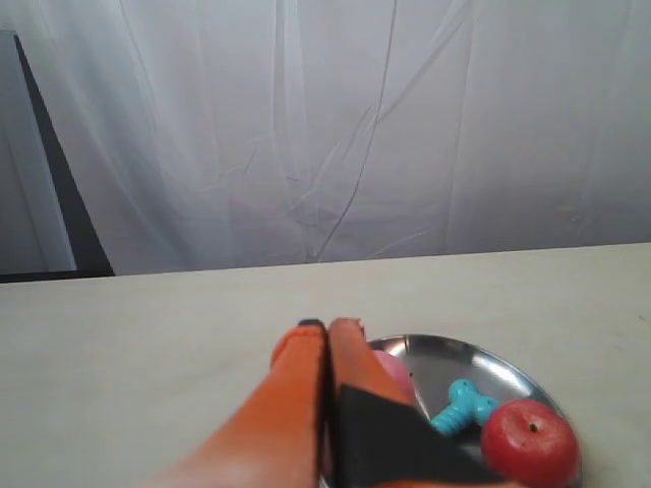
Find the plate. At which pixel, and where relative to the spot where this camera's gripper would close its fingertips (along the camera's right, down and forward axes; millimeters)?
[471, 360], offset (171, 131, 469)

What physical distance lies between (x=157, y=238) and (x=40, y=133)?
0.28m

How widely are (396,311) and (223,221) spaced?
0.38 m

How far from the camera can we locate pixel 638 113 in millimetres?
860

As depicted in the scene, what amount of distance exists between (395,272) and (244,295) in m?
0.23

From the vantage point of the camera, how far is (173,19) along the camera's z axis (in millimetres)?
730

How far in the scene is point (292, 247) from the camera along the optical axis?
94.3 cm

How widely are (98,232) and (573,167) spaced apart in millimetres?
870

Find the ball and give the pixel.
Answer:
[394, 368]

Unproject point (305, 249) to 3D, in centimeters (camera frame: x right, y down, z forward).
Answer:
(-3.4, 5.3, 94.8)

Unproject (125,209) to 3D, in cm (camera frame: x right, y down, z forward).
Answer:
(-35.7, -2.1, 90.6)

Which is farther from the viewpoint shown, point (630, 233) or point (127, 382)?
point (630, 233)

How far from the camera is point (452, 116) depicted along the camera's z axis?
84.0 centimetres

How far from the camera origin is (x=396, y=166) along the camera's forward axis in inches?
34.58

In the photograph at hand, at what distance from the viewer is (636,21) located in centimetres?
78.3

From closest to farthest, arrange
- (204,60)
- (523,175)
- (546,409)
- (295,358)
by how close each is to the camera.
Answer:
(295,358) < (546,409) < (204,60) < (523,175)

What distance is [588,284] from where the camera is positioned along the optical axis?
0.75 m

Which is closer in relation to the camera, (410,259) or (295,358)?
(295,358)

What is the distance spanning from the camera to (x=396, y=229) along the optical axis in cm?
94.2
